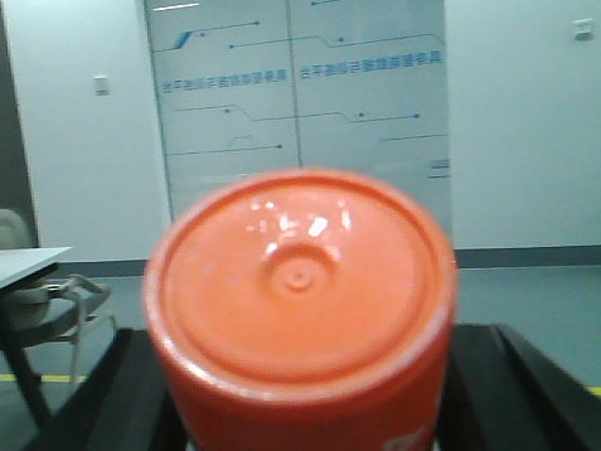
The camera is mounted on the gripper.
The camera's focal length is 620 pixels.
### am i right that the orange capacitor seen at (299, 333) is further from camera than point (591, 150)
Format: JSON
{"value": false}

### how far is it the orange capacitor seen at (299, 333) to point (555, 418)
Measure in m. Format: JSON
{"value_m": 0.035}

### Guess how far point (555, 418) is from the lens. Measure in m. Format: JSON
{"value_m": 0.083}

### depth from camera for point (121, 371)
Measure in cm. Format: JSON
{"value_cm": 9.9}

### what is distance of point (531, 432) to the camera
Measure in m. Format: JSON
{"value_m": 0.085}

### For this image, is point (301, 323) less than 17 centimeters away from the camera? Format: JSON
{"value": true}

